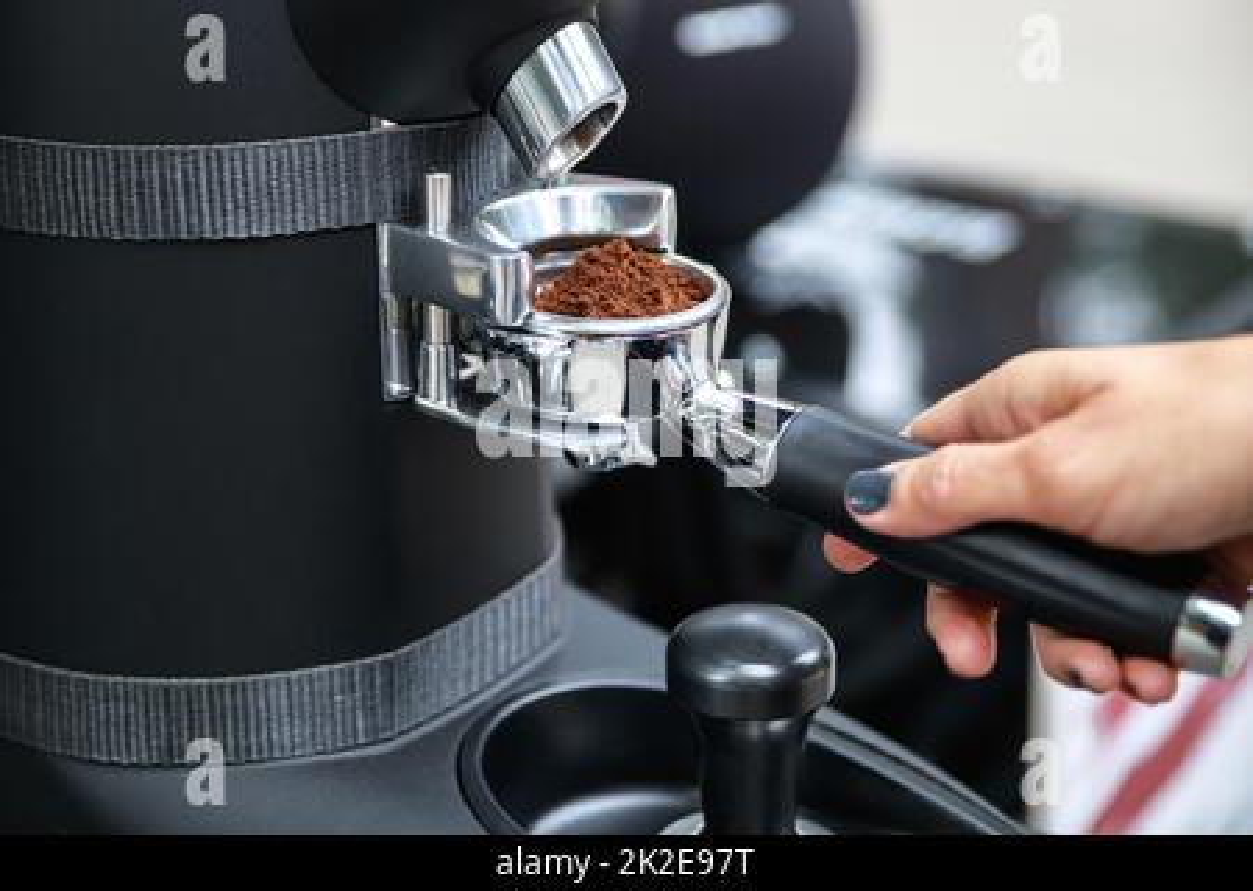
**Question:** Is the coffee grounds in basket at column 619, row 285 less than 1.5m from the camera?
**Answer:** Yes.

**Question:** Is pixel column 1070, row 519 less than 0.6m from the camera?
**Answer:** No.

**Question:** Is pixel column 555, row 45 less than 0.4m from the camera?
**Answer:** No.

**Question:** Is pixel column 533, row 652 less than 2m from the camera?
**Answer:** Yes.

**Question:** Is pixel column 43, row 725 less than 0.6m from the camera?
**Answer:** No.

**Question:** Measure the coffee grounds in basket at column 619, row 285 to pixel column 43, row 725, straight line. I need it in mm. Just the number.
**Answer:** 265

